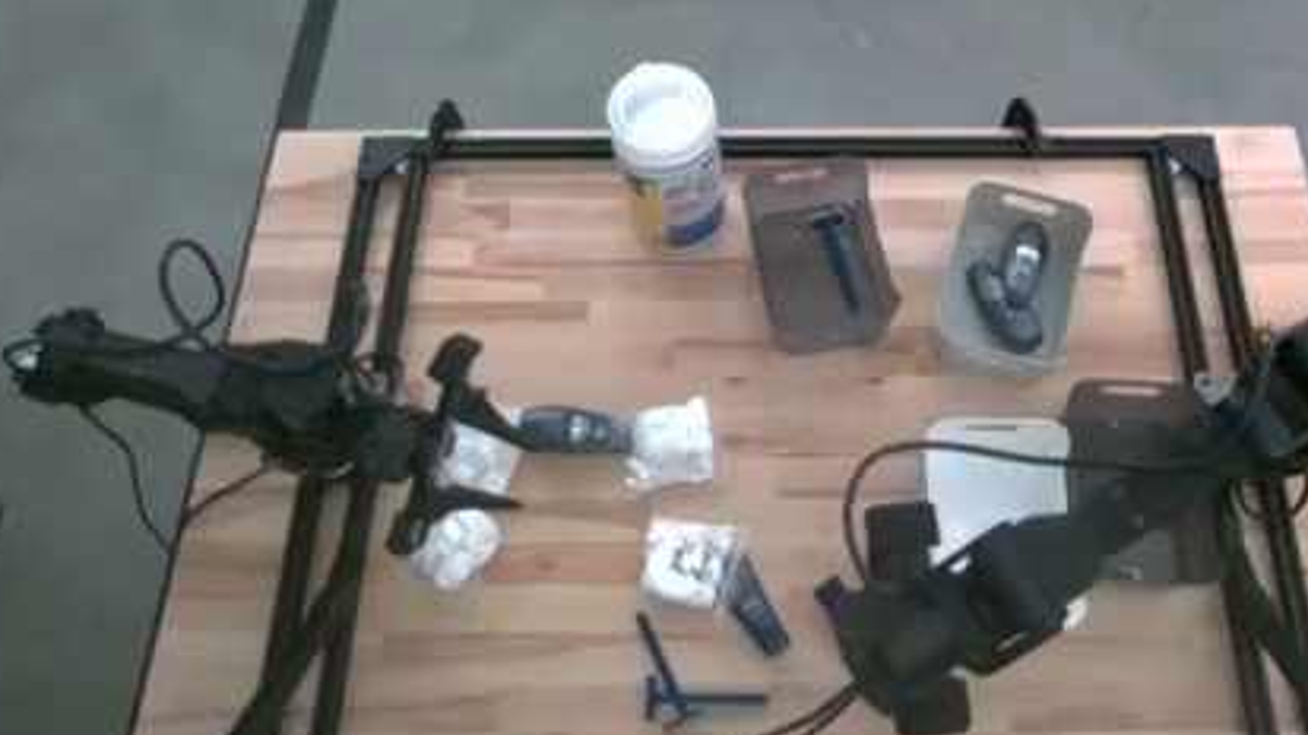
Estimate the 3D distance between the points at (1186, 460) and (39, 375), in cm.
94.6
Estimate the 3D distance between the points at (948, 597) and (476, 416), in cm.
41.4
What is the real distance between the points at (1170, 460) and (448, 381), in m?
0.561
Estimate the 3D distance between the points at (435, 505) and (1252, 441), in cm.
62.5
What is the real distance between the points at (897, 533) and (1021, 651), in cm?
18.1
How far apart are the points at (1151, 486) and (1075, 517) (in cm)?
5.3
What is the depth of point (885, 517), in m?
0.850
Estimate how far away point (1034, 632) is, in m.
0.676
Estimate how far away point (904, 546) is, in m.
0.846
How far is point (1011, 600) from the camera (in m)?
0.674
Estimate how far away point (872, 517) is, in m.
0.855
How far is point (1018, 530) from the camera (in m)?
0.682
